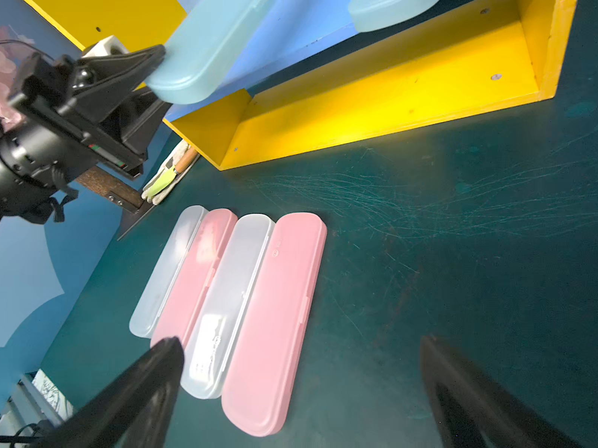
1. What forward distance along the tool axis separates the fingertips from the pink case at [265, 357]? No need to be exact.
Roughly 4 inches
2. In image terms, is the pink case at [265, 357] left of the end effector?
Yes
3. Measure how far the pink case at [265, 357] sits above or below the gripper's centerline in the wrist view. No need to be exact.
Down by 6 inches
